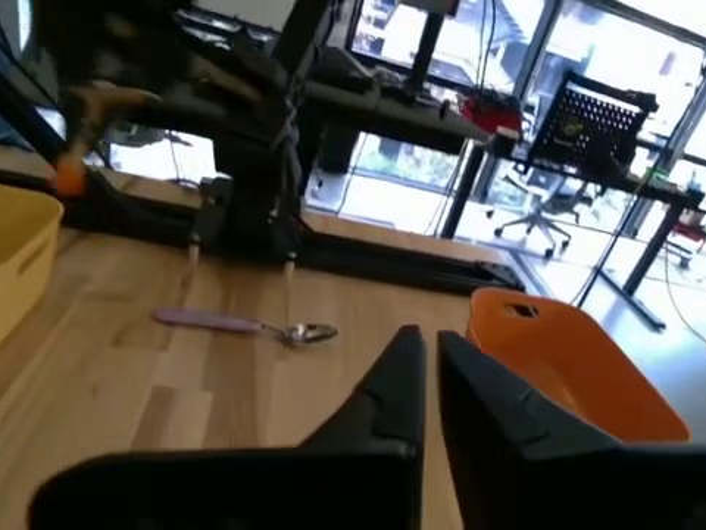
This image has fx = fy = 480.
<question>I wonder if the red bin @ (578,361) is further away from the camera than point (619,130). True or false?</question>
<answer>false</answer>
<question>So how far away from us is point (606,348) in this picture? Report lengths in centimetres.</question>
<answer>45.3</answer>
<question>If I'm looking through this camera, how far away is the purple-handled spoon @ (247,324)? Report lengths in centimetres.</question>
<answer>46.3</answer>
